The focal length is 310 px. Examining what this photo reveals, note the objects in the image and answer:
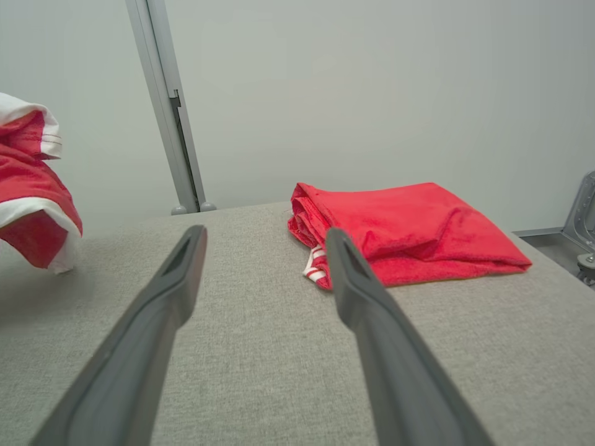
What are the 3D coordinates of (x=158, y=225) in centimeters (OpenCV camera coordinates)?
(-18.8, 0.3, 39.6)

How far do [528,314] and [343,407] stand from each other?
6.79 inches

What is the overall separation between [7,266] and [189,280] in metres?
0.391

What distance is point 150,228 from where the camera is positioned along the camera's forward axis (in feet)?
1.280

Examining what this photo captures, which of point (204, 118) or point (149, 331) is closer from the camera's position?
point (149, 331)

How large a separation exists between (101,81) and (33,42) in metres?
0.134

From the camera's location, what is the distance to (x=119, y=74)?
555 mm

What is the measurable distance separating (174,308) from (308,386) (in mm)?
154

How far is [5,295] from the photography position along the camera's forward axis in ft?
0.886

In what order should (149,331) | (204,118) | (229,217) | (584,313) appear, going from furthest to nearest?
(204,118) > (229,217) > (584,313) > (149,331)

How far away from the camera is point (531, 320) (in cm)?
24.5

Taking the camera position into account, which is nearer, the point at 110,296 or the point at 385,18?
the point at 110,296

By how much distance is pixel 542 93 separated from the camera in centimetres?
68.9

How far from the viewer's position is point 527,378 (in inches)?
8.00

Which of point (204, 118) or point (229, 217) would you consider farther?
point (204, 118)

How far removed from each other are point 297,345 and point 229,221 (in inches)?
8.51

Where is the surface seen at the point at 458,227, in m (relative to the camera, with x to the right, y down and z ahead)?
(0.159, 0.004, 0.311)

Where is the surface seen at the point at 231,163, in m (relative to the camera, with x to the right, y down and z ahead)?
(-0.151, -0.136, 0.678)

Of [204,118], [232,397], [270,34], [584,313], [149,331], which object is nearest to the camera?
[149,331]

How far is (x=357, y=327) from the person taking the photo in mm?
81

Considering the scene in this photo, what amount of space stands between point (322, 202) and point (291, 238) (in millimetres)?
54

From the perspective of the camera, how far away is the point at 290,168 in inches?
27.61

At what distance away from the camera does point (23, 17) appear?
18.94 inches
